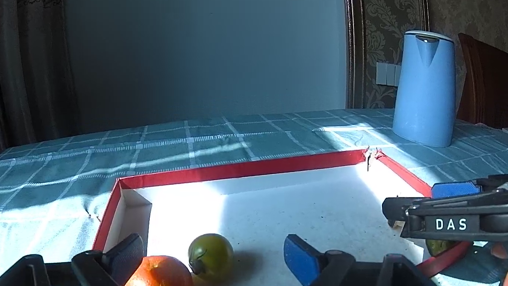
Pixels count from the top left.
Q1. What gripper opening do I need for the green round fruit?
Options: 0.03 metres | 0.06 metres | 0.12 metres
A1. 0.03 metres

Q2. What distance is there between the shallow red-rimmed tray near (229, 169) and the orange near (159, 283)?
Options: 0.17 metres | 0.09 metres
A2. 0.17 metres

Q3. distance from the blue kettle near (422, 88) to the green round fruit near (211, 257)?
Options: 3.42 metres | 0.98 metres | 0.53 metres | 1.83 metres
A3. 0.53 metres

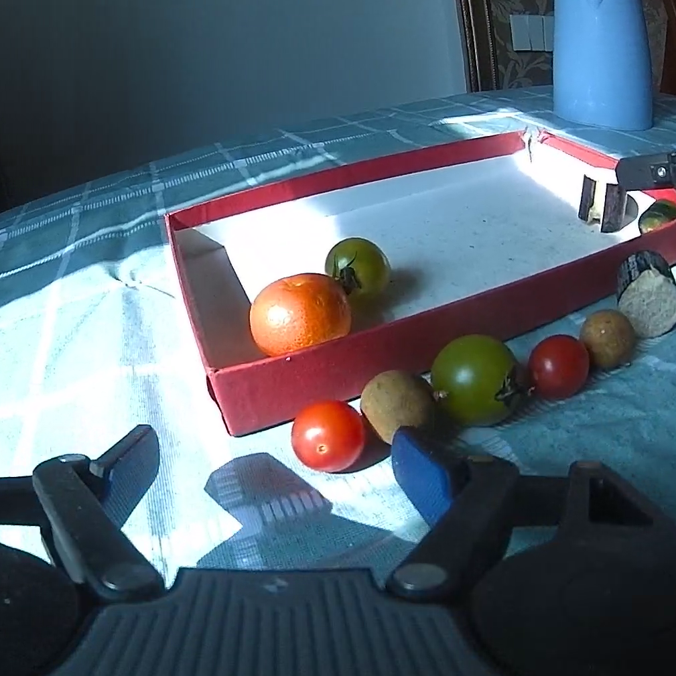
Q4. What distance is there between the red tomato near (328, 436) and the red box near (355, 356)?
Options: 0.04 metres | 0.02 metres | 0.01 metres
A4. 0.04 metres

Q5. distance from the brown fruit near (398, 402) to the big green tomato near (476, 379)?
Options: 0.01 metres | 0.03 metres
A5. 0.03 metres

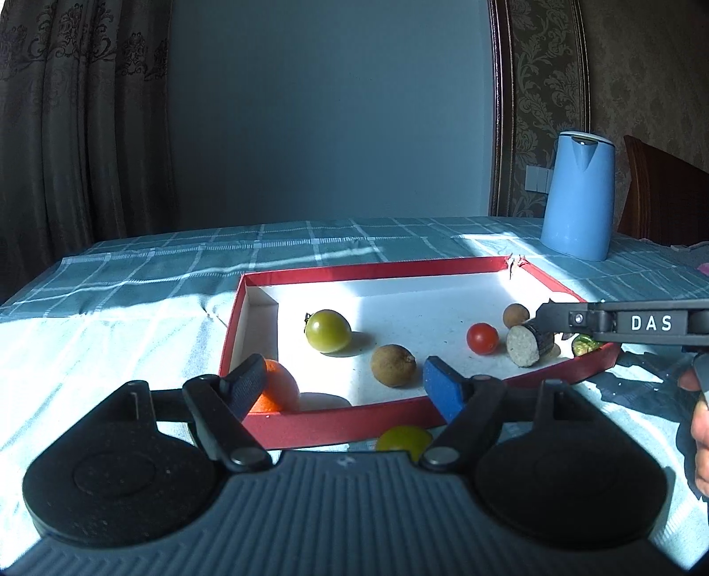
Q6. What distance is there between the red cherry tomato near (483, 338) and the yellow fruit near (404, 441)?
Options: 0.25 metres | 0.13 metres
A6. 0.13 metres

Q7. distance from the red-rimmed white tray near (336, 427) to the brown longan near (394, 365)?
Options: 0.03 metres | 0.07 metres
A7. 0.07 metres

